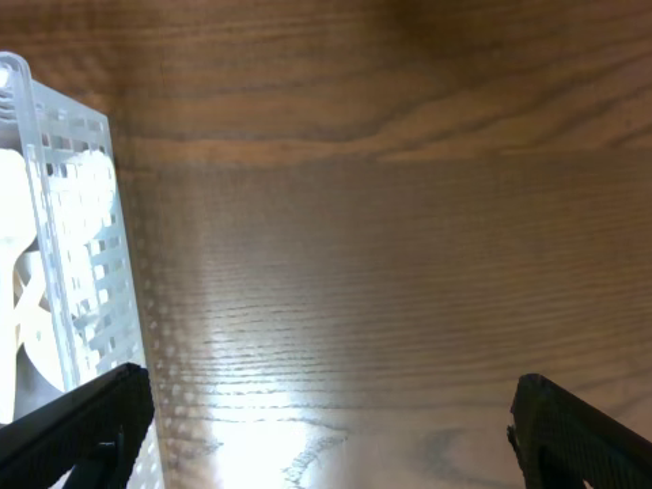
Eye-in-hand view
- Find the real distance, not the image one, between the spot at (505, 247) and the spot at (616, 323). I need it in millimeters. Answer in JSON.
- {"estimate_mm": 90}
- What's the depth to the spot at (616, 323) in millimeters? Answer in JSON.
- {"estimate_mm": 284}
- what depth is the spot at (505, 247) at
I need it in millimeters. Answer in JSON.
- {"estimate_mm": 278}
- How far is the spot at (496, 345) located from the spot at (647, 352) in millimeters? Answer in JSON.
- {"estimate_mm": 101}
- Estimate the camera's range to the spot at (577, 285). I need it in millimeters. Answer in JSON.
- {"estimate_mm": 281}
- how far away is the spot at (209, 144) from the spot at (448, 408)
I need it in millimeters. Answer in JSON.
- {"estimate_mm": 229}
